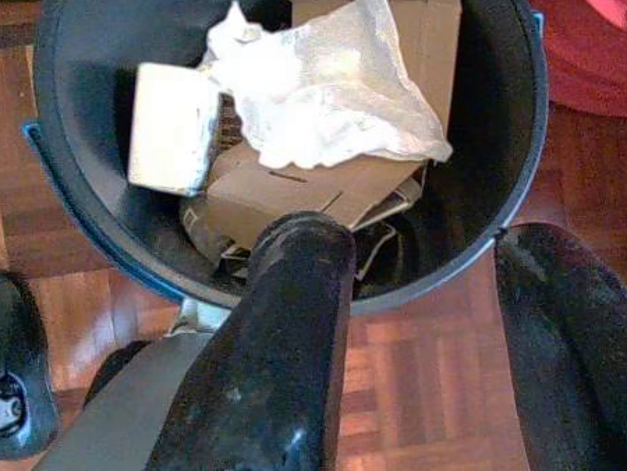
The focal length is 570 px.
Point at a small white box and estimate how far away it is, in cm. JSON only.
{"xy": [174, 128], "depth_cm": 40.4}
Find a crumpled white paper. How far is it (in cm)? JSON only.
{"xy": [328, 89], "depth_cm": 46.7}
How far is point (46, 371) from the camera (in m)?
0.60
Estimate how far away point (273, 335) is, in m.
0.06
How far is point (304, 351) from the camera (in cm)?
6.2
